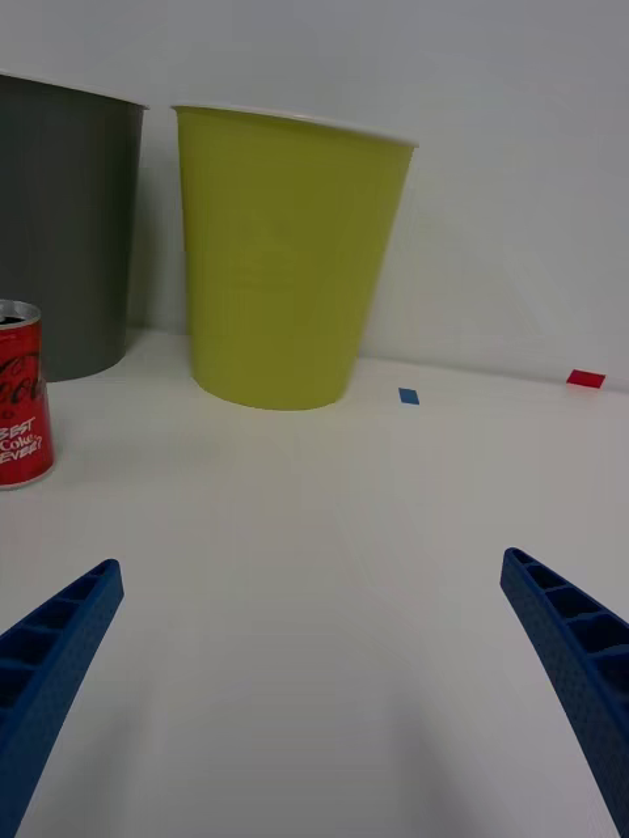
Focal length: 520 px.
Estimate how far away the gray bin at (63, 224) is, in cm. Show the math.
Actual size ≈ 22.6 cm
Edge pixels: (72, 89), (72, 379)
Size in the image = 379 − 89 = 290 px
Distance from the camera = focal length × actual size / size in the image = 520 × 22.6 / 290 = 40.5 cm
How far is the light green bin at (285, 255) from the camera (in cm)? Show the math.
Actual size ≈ 22.8 cm
Edge pixels: (255, 407), (295, 118)
Size in the image = √((295 − 255)² + (407 − 118)²) = 292 px
Distance from the camera = focal length × actual size / size in the image = 520 × 22.8 / 292 = 40.6 cm
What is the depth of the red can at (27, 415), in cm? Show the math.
Actual size ≈ 10.8 cm
Edge pixels: (27, 304), (27, 482)
Size in the image = 482 − 304 = 178 px
Distance from the camera = focal length × actual size / size in the image = 520 × 10.8 / 178 = 31.6 cm
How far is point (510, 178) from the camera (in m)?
0.530
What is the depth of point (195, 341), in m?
0.467
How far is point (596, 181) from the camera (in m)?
0.530
